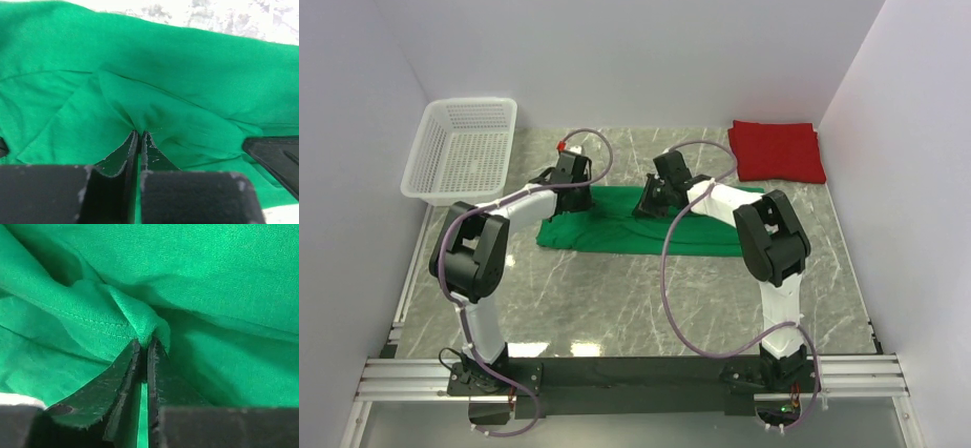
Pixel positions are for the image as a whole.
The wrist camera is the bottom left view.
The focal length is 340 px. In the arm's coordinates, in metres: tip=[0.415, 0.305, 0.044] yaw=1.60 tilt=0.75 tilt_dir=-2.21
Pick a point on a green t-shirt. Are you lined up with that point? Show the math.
Green t-shirt: pixel (263, 230)
Spot straight below the gripper: (171, 329)
Offset right in the image ≈ 0.038 m
Offset up in the image ≈ 0.052 m
Image right, in the arm's axes = (cos(yaw), sin(yaw)) = (cos(1.60), sin(1.60)) = (-0.029, 1.000)
Image up, in the arm's axes = (-sin(yaw), cos(yaw)) = (-1.000, -0.029)
Move = offset right * image right + offset up * image up = 0.038 * (-0.029, 1.000) + 0.052 * (-1.000, -0.029) = (-0.053, 0.036) m
Target = tip + move = (0.415, 0.305) + (-0.053, 0.036) = (0.362, 0.341) m
Distance to move = sqrt((-0.053)^2 + 0.036^2) = 0.064 m
Lined up (within 0.02 m)? 0.064 >= 0.02, so no
